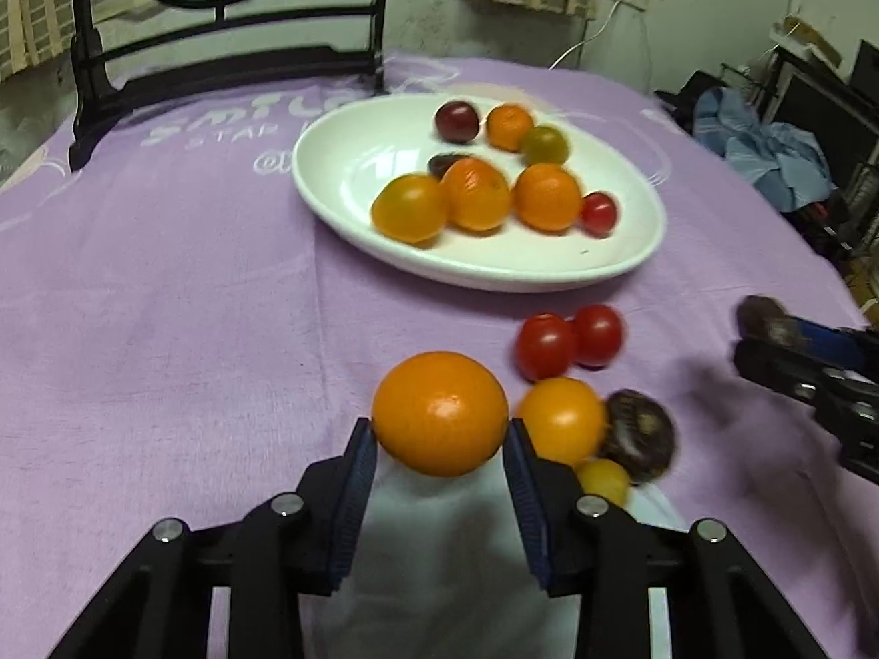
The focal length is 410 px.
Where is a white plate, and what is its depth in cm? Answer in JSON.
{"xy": [346, 157], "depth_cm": 27.7}
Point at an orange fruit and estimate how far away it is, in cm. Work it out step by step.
Location: (439, 410)
Edges: (380, 383), (500, 443)
Size in the image = sqrt((500 - 380)^2 + (443 - 383)^2) = 134 px
Physical size: about 3.7 cm
Distance = focal length * physical size / size in the image = 410 * 3.7 / 134 = 11.3 cm
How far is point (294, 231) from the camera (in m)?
0.228
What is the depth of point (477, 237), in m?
0.239
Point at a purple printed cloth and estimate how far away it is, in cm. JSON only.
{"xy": [146, 335], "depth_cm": 16.9}
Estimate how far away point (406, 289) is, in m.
0.210
